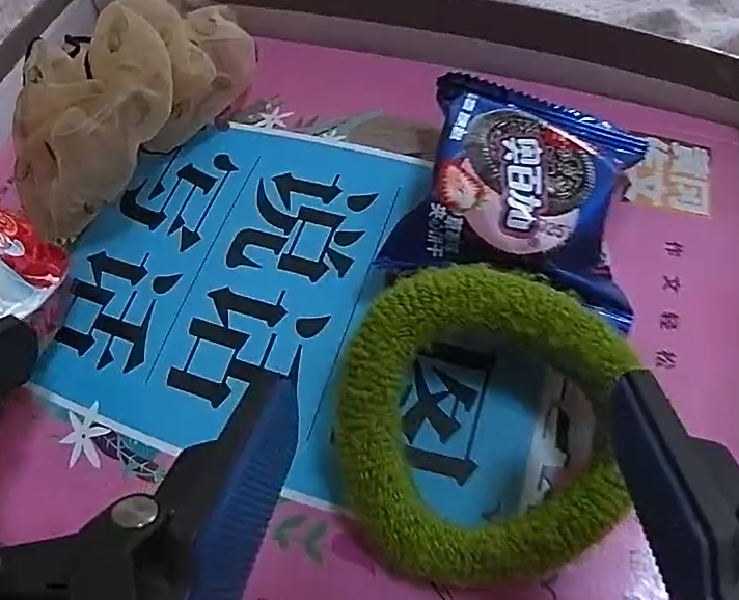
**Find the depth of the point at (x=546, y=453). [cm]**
16.1 cm.

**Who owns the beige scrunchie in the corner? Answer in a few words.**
Can't tell from the photo.

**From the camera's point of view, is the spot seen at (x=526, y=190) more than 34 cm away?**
No.

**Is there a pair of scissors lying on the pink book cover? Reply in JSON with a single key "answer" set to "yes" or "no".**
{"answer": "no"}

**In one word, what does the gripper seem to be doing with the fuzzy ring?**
Grasping

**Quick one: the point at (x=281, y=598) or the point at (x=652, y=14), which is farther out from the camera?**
The point at (x=652, y=14).

